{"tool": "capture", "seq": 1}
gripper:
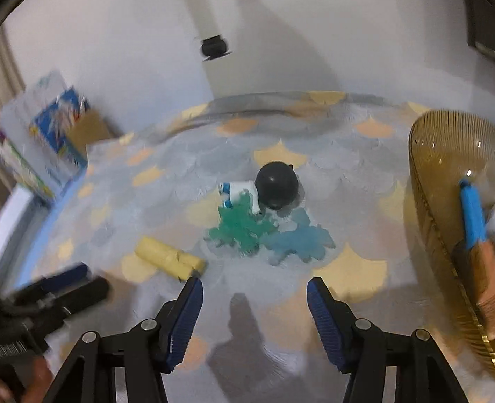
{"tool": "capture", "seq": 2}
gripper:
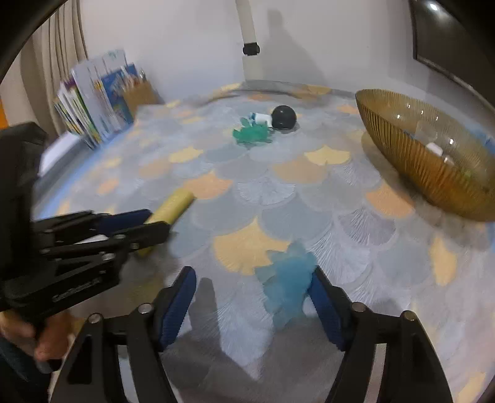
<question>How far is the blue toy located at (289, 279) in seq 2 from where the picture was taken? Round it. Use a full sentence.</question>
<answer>In camera coordinates, the blue toy located at (289, 279) in seq 2 has a depth of 12cm.</answer>
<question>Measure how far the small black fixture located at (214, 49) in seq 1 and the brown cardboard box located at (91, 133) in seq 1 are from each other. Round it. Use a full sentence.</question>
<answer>The distance separating the small black fixture located at (214, 49) in seq 1 and the brown cardboard box located at (91, 133) in seq 1 is roughly 36cm.</answer>
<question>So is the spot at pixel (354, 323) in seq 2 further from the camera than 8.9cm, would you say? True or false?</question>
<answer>False.</answer>
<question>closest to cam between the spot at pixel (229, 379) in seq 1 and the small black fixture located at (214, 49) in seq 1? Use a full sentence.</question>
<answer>Of the spot at pixel (229, 379) in seq 1 and the small black fixture located at (214, 49) in seq 1, nearest the camera position is the spot at pixel (229, 379) in seq 1.</answer>
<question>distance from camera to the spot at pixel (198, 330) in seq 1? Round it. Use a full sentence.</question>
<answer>From the lens, the spot at pixel (198, 330) in seq 1 is about 13cm away.</answer>
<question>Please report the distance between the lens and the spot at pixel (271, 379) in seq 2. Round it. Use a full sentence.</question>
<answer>In camera coordinates, the spot at pixel (271, 379) in seq 2 has a depth of 8cm.</answer>
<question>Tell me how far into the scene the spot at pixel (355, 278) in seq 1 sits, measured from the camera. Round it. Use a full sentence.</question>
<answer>Along the camera's viewing axis, the spot at pixel (355, 278) in seq 1 is 13cm out.</answer>
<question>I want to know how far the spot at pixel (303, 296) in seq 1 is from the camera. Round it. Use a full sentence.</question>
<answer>The depth of the spot at pixel (303, 296) in seq 1 is 13cm.</answer>
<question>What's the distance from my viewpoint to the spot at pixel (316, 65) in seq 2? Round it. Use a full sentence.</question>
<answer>The distance between the camera and the spot at pixel (316, 65) in seq 2 comes out to 32cm.</answer>
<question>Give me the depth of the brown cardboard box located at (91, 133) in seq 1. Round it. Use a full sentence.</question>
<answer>From where the picture was taken, the brown cardboard box located at (91, 133) in seq 1 is about 39cm away.</answer>
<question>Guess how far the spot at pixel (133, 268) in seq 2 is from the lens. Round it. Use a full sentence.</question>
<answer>The spot at pixel (133, 268) in seq 2 lies at roughly 14cm from the camera.</answer>
